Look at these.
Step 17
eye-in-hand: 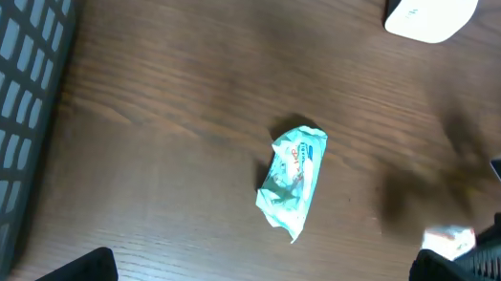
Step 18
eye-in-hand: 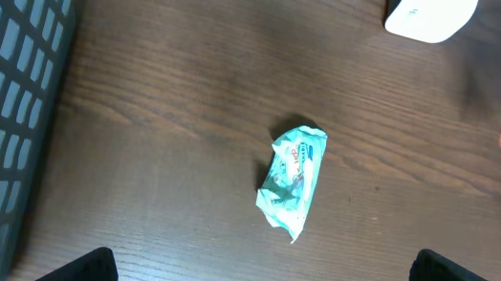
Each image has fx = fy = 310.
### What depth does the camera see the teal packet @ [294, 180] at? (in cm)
32.4 cm

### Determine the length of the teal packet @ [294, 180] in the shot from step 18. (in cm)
11.3 cm

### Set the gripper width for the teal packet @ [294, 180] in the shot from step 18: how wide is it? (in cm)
5.3 cm

